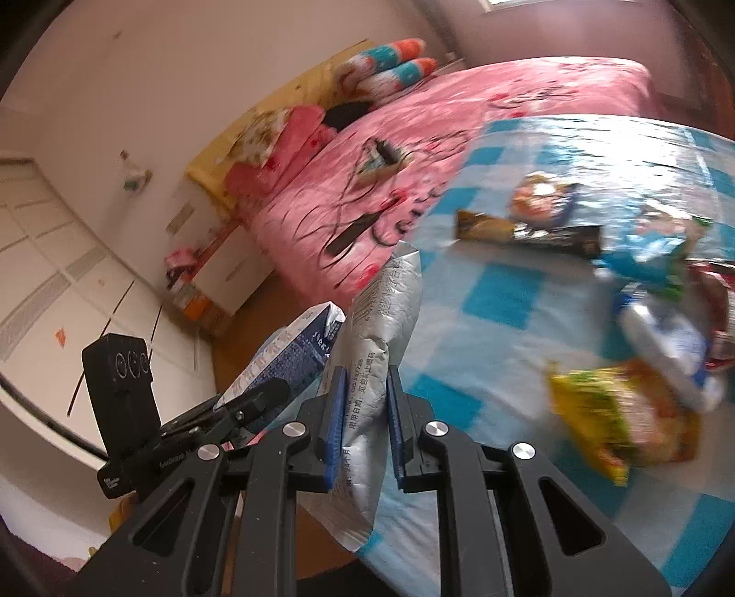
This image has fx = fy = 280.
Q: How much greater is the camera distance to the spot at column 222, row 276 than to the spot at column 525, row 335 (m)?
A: 1.48
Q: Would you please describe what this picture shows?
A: A gripper is holding a silvery packet beside a table with a blue and white checked cloth and several wrapped items on it, with a pink bed in the background.
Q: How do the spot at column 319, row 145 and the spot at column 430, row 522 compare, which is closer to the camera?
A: spot at column 430, row 522
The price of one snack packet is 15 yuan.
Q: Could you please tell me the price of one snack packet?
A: One snack packet costs 15 yuan.
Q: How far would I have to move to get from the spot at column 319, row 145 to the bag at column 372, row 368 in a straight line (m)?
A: 1.74
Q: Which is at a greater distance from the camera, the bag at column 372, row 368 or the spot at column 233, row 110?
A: spot at column 233, row 110
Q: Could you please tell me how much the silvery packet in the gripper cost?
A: Sorry, the photo can't show that.
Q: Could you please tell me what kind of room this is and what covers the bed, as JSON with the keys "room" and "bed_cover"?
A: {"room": "bedroom", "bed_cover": "pink bedding"}
